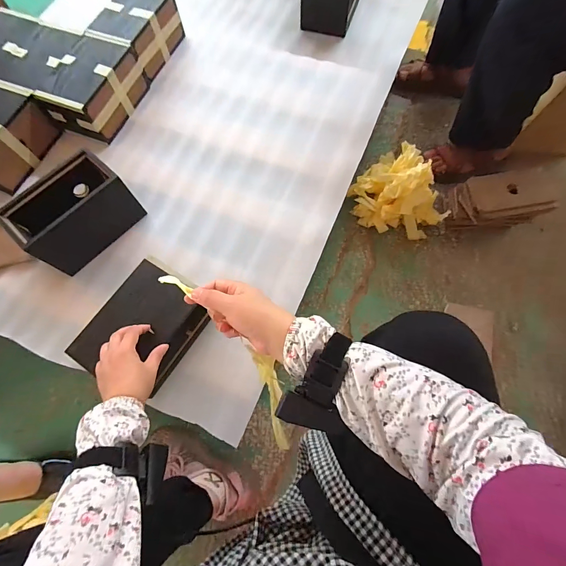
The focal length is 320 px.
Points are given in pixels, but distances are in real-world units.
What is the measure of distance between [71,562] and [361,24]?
1.259m

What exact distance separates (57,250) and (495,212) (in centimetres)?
98.1

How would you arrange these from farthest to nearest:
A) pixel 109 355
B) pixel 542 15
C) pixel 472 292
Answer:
pixel 472 292
pixel 542 15
pixel 109 355

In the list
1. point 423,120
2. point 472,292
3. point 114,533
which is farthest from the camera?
point 423,120

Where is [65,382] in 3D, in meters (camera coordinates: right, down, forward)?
(-0.515, 0.234, 0.742)

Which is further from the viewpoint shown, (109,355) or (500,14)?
(500,14)

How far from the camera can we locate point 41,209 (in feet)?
2.062

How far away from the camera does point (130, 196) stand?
0.679 m

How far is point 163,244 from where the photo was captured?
70.2cm

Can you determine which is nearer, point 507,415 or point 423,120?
point 507,415

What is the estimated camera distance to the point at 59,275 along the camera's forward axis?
0.677 meters

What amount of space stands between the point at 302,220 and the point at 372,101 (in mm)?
383

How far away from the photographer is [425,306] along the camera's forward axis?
2.632 feet

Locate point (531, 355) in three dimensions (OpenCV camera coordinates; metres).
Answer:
(0.600, 0.176, 0.763)

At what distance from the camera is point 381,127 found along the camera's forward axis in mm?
961

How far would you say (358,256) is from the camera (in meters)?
0.826

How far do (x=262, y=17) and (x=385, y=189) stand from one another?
2.233 ft

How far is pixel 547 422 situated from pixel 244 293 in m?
0.802

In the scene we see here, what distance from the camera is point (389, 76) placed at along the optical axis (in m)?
0.846

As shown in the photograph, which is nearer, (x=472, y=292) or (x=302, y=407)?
(x=302, y=407)

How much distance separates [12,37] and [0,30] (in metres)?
0.048

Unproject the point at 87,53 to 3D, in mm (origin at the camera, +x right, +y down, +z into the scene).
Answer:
(-461, -543, 748)

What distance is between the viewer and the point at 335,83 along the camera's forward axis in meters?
0.842
